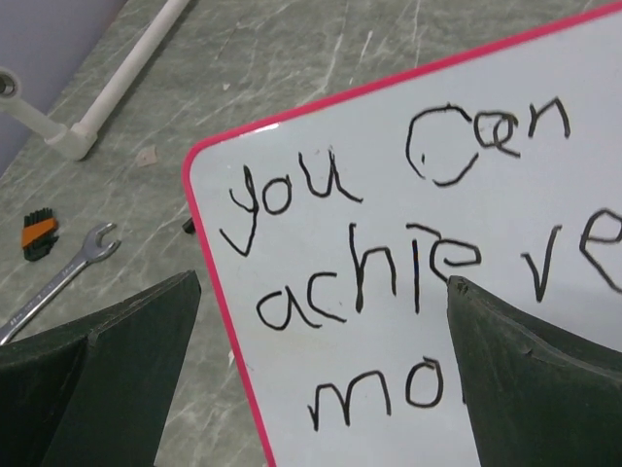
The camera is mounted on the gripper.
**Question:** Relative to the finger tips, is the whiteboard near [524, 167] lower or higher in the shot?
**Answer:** The whiteboard near [524, 167] is higher in the shot.

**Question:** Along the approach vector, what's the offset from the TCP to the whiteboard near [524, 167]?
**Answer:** 10.8 cm or so.

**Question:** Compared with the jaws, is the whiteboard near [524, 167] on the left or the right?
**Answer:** Right, I think.

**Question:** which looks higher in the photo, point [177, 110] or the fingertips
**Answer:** In the photo, point [177, 110] appears higher than the fingertips.

